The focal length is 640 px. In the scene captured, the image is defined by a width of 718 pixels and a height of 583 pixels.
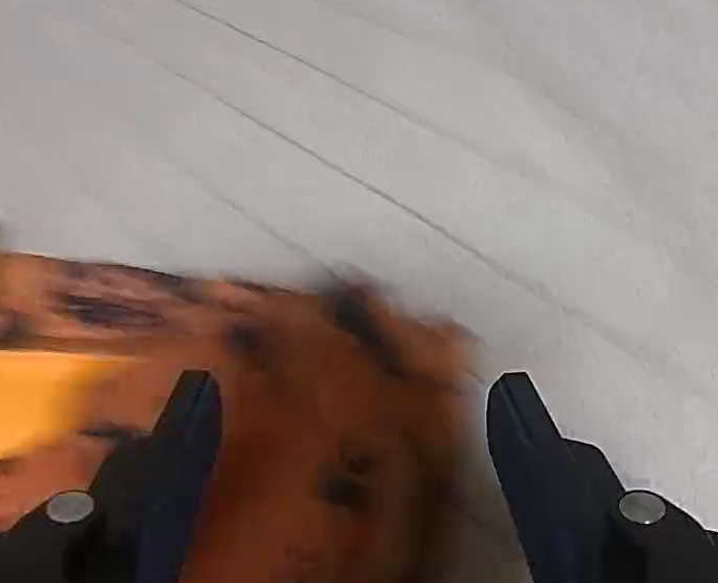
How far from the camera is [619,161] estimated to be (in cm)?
20.0

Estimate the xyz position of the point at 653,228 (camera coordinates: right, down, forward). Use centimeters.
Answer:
(9.3, -1.8, 18.7)

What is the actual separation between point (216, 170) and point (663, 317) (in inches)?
6.75

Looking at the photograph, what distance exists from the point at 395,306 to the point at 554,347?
5.0 cm

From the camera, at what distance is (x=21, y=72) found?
12.17 inches

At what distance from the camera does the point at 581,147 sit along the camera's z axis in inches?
8.09

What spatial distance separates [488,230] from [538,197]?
0.020m

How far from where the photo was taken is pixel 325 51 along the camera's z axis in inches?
10.15

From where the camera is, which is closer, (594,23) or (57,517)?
(57,517)

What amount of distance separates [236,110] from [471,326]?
0.138m

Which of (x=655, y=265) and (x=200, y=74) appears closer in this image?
(x=655, y=265)

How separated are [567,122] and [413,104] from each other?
0.059m

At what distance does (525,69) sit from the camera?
8.91 inches

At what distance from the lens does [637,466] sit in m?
0.157

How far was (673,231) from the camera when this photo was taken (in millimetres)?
185

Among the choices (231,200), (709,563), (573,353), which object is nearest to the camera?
(709,563)

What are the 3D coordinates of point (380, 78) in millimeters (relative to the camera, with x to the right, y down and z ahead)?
(9, -84, 242)

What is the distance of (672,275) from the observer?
178 mm

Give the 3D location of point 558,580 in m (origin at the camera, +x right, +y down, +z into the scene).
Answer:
(0.027, 0.040, 0.078)

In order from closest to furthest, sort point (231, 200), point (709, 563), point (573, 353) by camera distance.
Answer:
point (709, 563) → point (573, 353) → point (231, 200)

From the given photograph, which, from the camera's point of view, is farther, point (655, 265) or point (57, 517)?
point (655, 265)

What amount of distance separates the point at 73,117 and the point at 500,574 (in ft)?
0.881

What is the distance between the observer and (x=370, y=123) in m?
0.233
